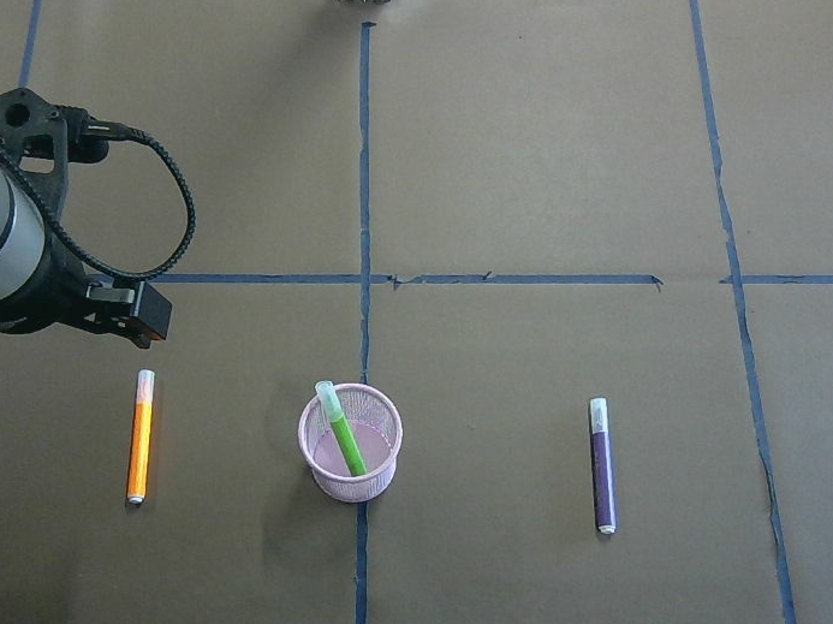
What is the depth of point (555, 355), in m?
0.866
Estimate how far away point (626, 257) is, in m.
0.905
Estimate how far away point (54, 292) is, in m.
0.496
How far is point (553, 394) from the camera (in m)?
0.853
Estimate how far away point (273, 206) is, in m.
0.929
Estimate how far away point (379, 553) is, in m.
0.795
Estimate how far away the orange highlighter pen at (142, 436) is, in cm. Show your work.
Opposite edges: (135, 503), (148, 368)
Actual span ≈ 13.7 cm
Apparent span = √((148 - 135)² + (503 - 368)²) = 136 px
Focal length ≈ 840 px
Depth = focal length · actual span / apparent span = 840 · 13.7 / 136 = 84.6 cm
